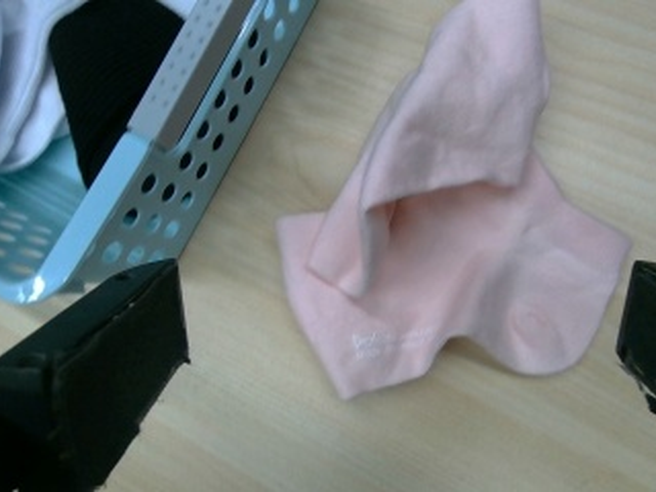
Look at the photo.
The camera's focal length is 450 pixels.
(1) Say which is nearer to the lens: the pink sock seen at x=460, y=255 or pixel x=142, y=378.
Solution: Pixel x=142, y=378.
(2) Estimate depth: pixel x=370, y=269.
Solution: 7.9 in.
(3) How far from the camera would you say pixel x=620, y=37 is?
Solution: 7.9 in.
